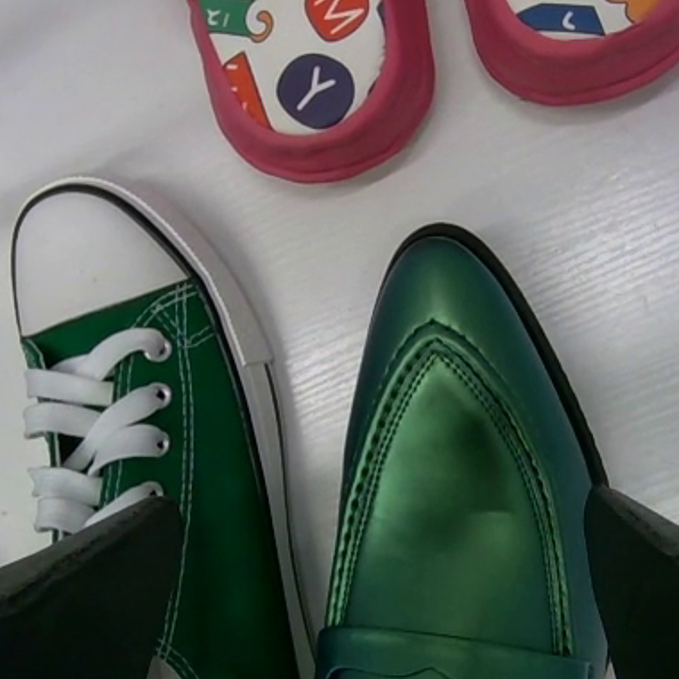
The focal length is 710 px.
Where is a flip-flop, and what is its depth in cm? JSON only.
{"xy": [319, 70], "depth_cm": 23.5}
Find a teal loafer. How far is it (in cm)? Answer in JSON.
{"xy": [463, 654], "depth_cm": 21.2}
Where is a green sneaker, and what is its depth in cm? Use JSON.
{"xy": [144, 341], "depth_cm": 24.9}
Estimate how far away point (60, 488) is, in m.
0.235
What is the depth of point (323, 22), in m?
0.233
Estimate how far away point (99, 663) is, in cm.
11.0
